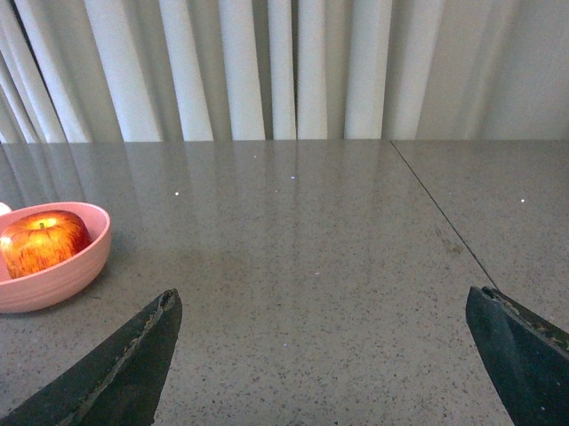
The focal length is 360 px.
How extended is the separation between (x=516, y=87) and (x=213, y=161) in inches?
23.64

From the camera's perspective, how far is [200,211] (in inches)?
18.62

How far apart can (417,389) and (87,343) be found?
0.847 ft

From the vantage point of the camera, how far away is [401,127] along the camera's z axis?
0.72m

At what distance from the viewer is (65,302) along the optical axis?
0.33m

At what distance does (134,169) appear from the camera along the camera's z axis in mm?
598

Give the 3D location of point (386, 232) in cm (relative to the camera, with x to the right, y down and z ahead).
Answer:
(12.1, 1.8, 42.4)

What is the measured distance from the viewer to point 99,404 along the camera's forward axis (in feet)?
0.21

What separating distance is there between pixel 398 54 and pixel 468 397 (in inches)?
23.92

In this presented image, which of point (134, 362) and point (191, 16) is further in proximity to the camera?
point (191, 16)

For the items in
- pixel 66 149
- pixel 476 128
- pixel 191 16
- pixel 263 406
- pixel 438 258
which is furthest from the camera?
pixel 476 128

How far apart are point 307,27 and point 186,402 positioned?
59.6 cm

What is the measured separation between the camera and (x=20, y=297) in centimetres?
27.2

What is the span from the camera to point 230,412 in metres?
0.24

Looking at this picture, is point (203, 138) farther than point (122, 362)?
Yes

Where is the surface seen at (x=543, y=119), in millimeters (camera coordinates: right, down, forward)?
(524, -199, 710)

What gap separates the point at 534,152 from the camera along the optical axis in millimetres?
649

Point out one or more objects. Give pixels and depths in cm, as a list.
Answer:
- apple (44,242): 30.0 cm
- bowl (62,271): 28.3 cm
